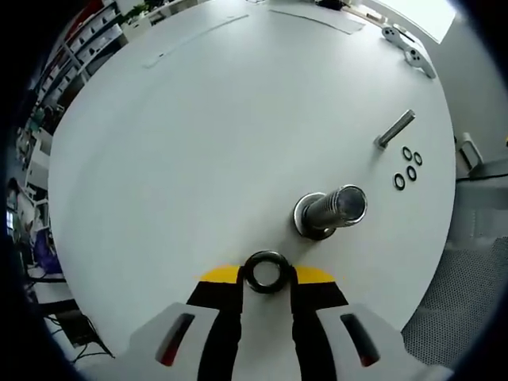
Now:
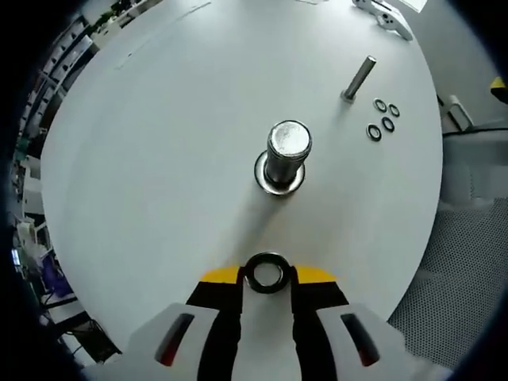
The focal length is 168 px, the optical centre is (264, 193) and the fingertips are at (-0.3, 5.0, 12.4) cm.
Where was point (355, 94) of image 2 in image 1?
[387, 142]
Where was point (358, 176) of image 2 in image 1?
[380, 223]
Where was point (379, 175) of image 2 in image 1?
[398, 223]
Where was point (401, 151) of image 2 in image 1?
[419, 200]
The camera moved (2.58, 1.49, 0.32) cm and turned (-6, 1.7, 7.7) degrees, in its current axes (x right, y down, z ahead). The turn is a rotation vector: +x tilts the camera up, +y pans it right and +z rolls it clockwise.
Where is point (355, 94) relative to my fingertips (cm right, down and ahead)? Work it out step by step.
Same point in image 1: (387, 142)
Lens distortion: too large to triangulate
Depth by eye ≈ 13.1 cm
Right of the camera ≈ 9.3 cm
Down from the camera ≈ -10.0 cm
Offset = (right, down, depth) - fingertips = (9.3, -10.0, 13.1) - (-0.3, 5.0, 12.4) = (9.6, -15.0, 0.7) cm
Is that point where the fingertips would close? no
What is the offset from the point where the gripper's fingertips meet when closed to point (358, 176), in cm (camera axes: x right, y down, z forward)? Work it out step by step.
Same point in image 1: (380, 223)
Lens distortion: too large to triangulate
Depth by eye ≈ 13.1 cm
Right of the camera ≈ 8.3 cm
Down from the camera ≈ -1.4 cm
Offset = (right, down, depth) - fingertips = (8.3, -1.4, 13.1) - (-0.3, 5.0, 12.4) = (8.6, -6.4, 0.7) cm
Is that point where the fingertips would close? no
